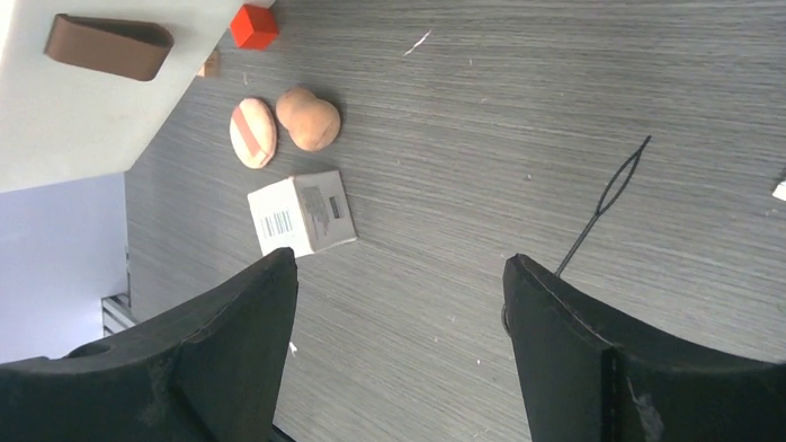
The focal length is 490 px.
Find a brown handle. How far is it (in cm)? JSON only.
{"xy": [117, 46], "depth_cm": 16.8}
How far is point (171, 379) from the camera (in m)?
0.07
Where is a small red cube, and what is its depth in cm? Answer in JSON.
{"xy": [253, 26], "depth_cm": 37.7}
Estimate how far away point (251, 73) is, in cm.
42.2
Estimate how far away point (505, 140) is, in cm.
29.2
